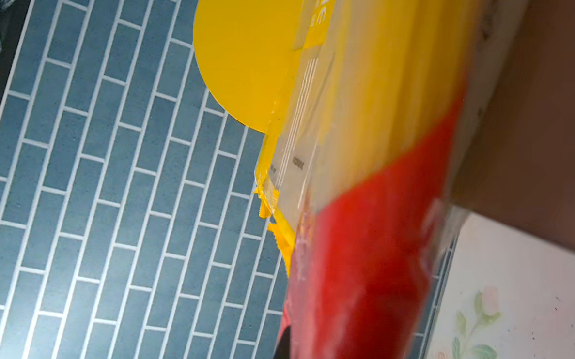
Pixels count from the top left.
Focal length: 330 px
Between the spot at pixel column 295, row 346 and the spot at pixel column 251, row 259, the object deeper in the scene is the spot at pixel column 251, row 259.
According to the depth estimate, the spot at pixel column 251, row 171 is 62 centimeters from the camera.
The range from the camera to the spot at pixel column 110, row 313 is 62 centimeters.
